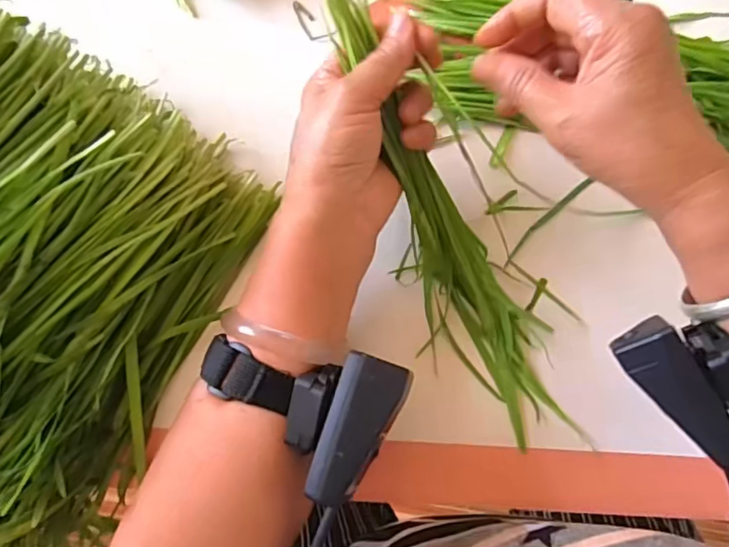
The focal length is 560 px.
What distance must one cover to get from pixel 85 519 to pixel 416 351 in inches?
8.44

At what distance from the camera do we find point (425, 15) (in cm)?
40.9

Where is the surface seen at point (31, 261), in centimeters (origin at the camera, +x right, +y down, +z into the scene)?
(-16.5, -0.6, 26.7)

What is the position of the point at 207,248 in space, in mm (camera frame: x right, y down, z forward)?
(-98, -16, 338)

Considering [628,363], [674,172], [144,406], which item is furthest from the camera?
[144,406]

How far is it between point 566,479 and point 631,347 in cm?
10.0

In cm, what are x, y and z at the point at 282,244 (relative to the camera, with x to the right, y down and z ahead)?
(-4.2, -1.5, 27.9)

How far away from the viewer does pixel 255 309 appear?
0.277 m

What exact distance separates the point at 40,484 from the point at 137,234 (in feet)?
0.450

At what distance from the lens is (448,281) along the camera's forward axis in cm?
34.7

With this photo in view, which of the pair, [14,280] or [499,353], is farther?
[499,353]

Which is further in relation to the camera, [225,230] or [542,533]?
[225,230]

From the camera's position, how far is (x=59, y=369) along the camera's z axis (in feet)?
0.912

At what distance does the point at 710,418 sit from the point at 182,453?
24.7 cm

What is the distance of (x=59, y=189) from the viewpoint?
0.271m

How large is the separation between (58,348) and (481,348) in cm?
24.2

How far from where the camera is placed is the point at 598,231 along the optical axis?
0.371 meters

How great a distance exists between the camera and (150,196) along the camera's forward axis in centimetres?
30.2

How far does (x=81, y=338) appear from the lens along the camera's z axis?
0.926 ft

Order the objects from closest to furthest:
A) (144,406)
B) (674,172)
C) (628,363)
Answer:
(674,172) < (628,363) < (144,406)

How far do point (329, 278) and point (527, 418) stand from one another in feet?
0.501

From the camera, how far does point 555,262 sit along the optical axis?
387 millimetres
